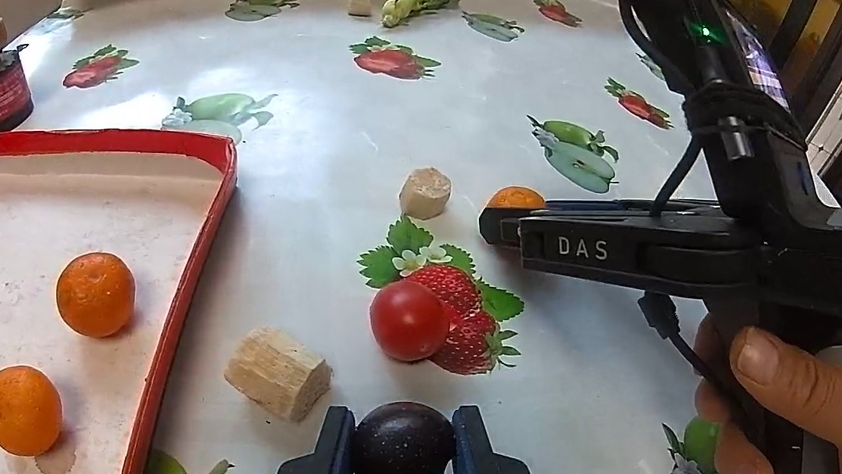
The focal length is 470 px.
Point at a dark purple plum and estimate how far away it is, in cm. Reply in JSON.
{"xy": [404, 464], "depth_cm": 10.7}
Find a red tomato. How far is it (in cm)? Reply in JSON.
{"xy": [410, 320], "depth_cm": 18.1}
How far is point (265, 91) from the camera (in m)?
0.309
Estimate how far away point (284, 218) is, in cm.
23.5
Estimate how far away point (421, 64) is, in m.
0.368
